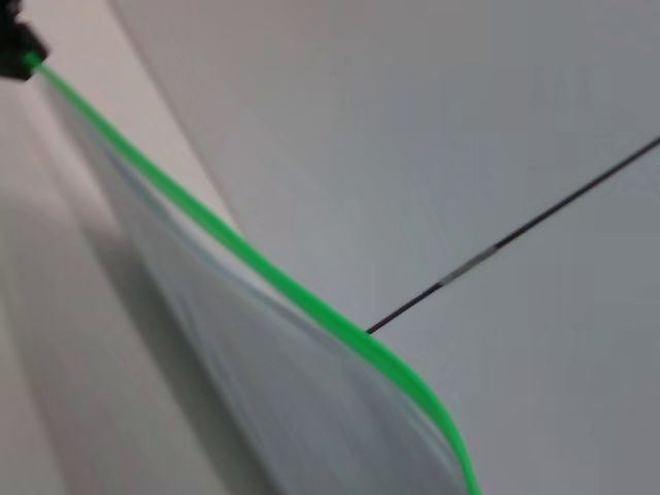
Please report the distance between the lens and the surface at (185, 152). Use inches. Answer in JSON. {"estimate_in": 19.6}
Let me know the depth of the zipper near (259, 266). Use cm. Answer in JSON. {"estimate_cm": 45.1}
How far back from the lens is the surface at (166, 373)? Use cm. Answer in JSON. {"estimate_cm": 35.6}
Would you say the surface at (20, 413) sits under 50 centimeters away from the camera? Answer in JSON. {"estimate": true}
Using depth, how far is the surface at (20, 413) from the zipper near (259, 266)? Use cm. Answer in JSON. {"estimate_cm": 20.1}
